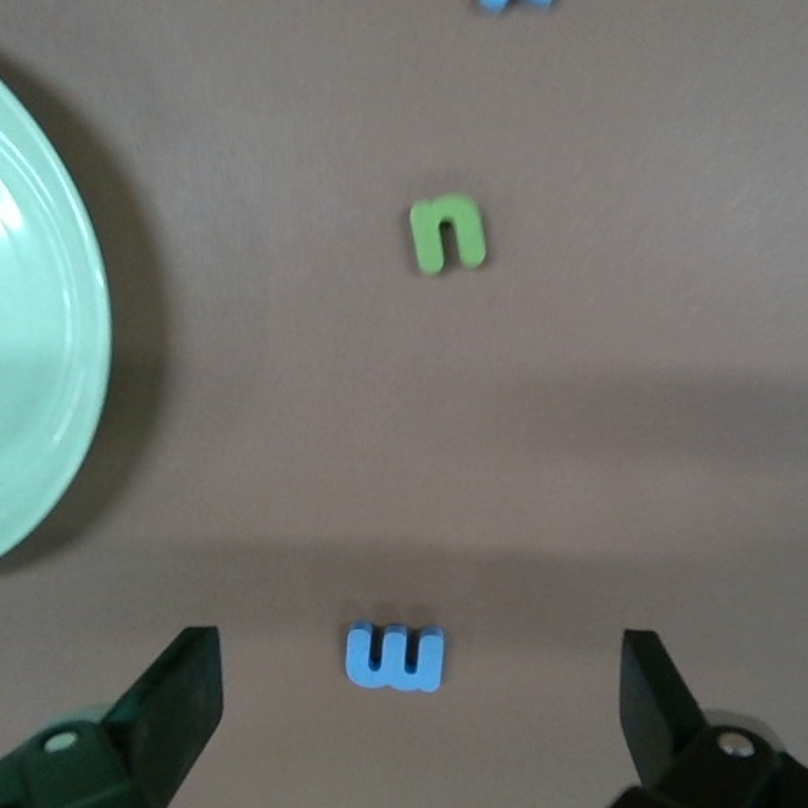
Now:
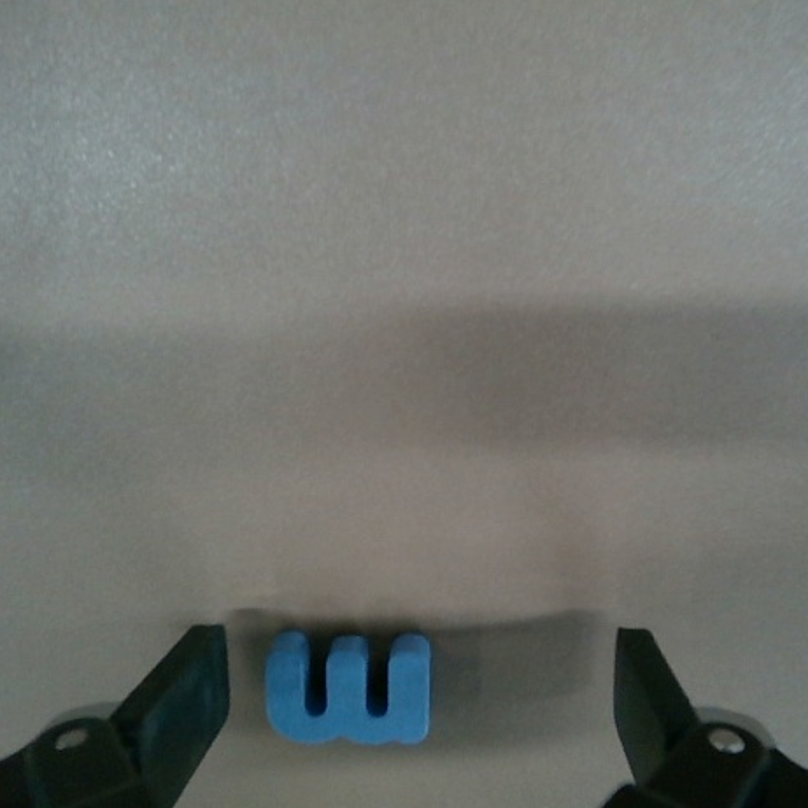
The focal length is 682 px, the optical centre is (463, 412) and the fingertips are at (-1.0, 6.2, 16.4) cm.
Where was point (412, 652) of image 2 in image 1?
[434, 635]
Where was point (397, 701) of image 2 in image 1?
[423, 664]
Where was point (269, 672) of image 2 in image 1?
[349, 639]
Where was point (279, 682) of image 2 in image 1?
[354, 646]
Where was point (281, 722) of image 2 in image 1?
[353, 672]
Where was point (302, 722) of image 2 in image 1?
[365, 673]
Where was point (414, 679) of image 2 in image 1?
[434, 651]
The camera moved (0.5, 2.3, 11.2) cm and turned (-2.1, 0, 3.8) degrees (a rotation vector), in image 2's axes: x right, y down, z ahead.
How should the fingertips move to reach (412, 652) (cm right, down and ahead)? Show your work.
Same point in image 1: (434, 635)
Lens distortion: small
Without the rotation = (434, 635) rotated by (2.1, 0, -3.8) degrees = (448, 609)
Shift in y = 609 - 652 = -43 px
Pixels from centre = 609 - 412 = 197 px
Depth = (focal length * move down - pixels from centre * move ahead) / shift = (682 * 2.3 - 197 * 11.2) / (-43) = (1568.6 - 2206.4) / (-43) = -637.8 / (-43) = 14.8 cm
Right of the camera = (x - centre x) * depth / focal length = (412 - 463) * 14.8 / 682 = -1.1 cm
Down from the camera = (y - centre y) * depth / focal length = (652 - 412) * 14.8 / 682 = 5.2 cm
Offset = (right, down, depth) - fingertips = (-1.1, 5.2, 14.8) - (-1.0, 6.2, 16.4) = (-0.1, -1.0, -1.6) cm
Between the fingers? maybe
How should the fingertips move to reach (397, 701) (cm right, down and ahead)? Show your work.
Same point in image 1: (423, 664)
Lens distortion: small
Without the rotation = (423, 664) rotated by (2.1, 0, -3.8) degrees = (439, 638)
Shift in y = 638 - 701 = -63 px
Pixels from centre = 638 - 412 = 226 px
Depth = (focal length * move down - pixels from centre * move ahead) / shift = (682 * 2.3 - 226 * 11.2) / (-63) = (1568.6 - 2531.2) / (-63) = -962.6 / (-63) = 15.3 cm
Right of the camera = (x - centre x) * depth / focal length = (397 - 463) * 15.3 / 682 = -1.5 cm
Down from the camera = (y - centre y) * depth / focal length = (701 - 412) * 15.3 / 682 = 6.5 cm
Offset = (right, down, depth) - fingertips = (-1.5, 6.5, 15.3) - (-1.0, 6.2, 16.4) = (-0.5, 0.3, -1.1) cm
Between the fingers? yes
